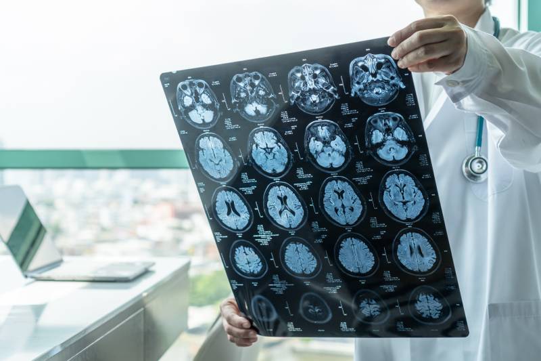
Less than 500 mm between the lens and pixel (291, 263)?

no

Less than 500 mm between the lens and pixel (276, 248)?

no

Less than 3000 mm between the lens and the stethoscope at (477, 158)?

yes

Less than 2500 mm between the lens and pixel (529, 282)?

yes

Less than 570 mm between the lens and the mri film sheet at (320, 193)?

no

